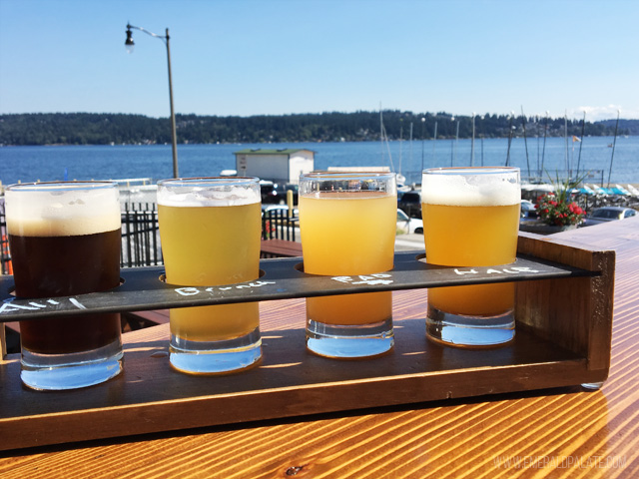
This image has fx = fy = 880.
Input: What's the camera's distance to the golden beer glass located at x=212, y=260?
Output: roughly 43.7 cm
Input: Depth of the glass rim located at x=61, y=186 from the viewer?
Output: roughly 42.9 cm
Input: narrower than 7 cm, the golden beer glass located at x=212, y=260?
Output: yes
